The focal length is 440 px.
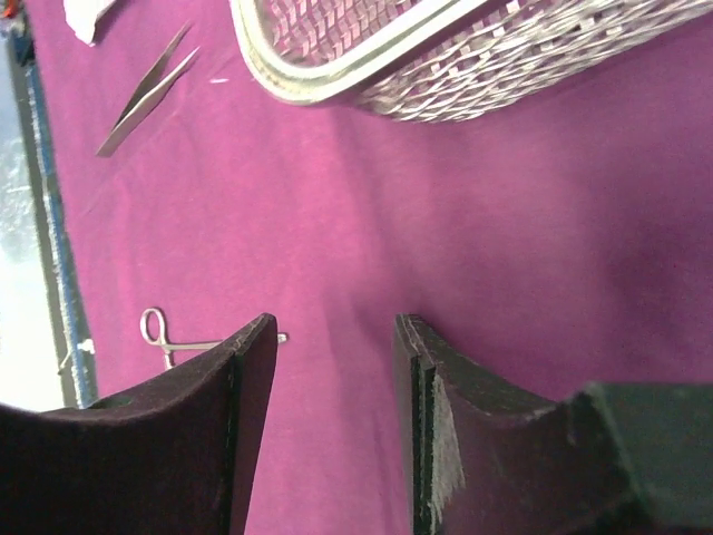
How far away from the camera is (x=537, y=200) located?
124 millimetres

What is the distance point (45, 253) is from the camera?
0.41 meters

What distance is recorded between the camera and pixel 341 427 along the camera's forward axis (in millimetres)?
181

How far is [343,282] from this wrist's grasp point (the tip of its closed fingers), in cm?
2.8

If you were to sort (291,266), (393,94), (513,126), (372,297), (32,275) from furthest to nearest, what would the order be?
(32,275), (291,266), (372,297), (513,126), (393,94)

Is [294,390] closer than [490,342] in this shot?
No

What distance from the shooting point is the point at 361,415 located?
172 mm

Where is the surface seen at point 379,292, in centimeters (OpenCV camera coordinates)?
(0.8, 0.8, 16.2)

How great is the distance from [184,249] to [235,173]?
0.06 meters

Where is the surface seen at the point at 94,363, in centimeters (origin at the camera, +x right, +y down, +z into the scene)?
(-21.9, 7.7, 36.1)

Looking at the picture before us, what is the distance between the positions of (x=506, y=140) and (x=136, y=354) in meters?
0.28

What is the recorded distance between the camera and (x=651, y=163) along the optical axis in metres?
0.11

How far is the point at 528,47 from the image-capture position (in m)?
0.08

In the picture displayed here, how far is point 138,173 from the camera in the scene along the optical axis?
0.911 ft

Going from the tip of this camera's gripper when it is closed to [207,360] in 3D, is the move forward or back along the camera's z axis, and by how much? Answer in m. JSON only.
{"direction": "back", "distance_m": 0.052}

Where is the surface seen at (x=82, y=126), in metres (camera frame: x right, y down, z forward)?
(-0.209, -0.110, 0.330)

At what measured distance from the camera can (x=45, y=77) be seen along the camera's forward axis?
1.207 feet

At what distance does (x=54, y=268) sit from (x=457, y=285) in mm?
408

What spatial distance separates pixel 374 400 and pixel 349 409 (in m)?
0.01

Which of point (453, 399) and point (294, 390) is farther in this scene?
point (294, 390)

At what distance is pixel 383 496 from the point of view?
0.17m

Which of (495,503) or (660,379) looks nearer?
(495,503)

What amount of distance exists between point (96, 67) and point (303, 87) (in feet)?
0.99

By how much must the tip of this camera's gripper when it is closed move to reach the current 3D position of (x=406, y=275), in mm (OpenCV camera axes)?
(25, -15, 4)

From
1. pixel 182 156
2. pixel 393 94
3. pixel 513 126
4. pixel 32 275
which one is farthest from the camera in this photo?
pixel 32 275

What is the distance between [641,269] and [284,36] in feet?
0.34

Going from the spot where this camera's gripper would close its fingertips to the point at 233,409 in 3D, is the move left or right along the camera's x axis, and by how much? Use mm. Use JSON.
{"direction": "left", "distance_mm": 18}
